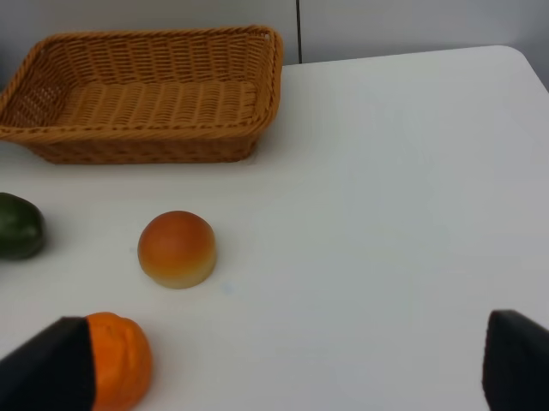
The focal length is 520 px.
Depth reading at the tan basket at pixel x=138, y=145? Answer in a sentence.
It's about 53.1 cm away.

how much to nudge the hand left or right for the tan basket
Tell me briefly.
Approximately 13.0 cm to the left.

